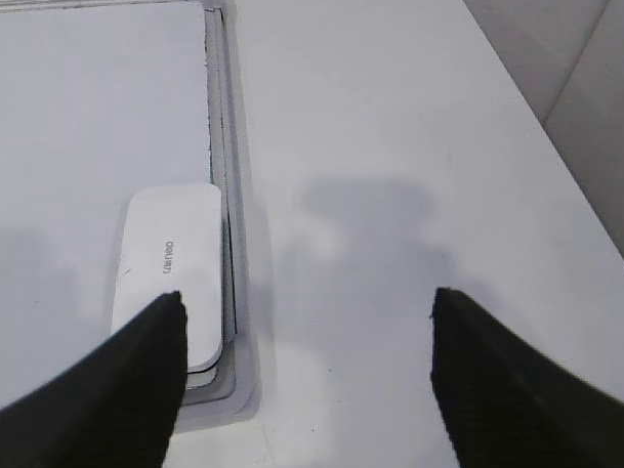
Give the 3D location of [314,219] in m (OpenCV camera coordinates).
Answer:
(0.002, -0.011, 0.379)

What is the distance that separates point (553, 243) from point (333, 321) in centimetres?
17.7

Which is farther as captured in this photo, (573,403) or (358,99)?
(358,99)

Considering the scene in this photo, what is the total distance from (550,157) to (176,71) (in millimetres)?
340

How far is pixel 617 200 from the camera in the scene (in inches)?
19.95

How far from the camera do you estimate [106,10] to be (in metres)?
0.517

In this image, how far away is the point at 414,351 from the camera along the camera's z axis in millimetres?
323

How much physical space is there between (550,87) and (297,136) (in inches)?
13.27

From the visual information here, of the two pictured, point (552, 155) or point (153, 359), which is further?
point (552, 155)

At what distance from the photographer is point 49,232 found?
35.6cm

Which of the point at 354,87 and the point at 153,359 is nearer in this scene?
the point at 153,359

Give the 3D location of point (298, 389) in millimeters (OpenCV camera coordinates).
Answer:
(-8, 94, 307)

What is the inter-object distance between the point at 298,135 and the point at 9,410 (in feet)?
1.219

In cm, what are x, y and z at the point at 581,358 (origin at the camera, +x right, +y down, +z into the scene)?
(17.1, 7.9, 32.4)

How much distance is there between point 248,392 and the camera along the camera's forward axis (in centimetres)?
28.7

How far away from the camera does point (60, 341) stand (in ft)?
1.020

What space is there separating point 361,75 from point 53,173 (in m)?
0.282

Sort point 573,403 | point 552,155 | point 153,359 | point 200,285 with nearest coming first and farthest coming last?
point 573,403 → point 153,359 → point 200,285 → point 552,155

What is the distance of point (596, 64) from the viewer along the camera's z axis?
0.508 m

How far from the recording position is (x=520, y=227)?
0.381m

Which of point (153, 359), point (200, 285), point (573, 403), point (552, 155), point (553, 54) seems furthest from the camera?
point (553, 54)

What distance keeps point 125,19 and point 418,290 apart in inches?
15.77

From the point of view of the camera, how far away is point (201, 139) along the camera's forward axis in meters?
0.409
